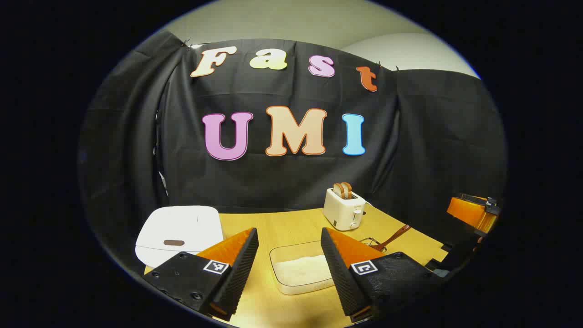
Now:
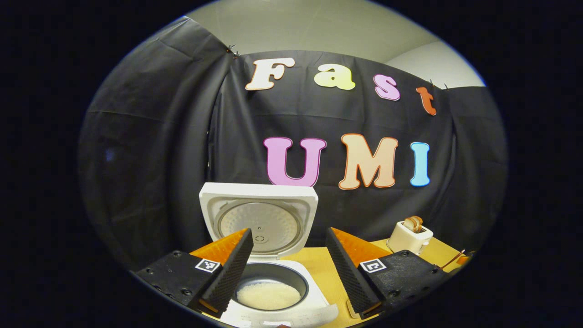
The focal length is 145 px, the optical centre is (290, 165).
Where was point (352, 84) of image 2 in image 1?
[284, 65]
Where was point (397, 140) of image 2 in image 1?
[326, 111]
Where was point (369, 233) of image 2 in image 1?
[305, 201]
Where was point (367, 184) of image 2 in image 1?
[294, 151]
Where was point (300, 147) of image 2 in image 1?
[231, 121]
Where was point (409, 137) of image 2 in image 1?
[341, 110]
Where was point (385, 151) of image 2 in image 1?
[312, 121]
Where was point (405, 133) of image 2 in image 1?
[336, 105]
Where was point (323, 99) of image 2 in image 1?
[254, 79]
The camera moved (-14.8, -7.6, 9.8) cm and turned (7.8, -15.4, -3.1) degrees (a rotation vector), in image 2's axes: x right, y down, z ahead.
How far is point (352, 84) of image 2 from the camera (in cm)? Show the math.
In image 1: (284, 65)
Lens distortion: too large to triangulate
Depth: about 61.9 cm
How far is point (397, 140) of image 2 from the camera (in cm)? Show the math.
In image 1: (326, 111)
Lens distortion: too large to triangulate
Depth: about 59.9 cm
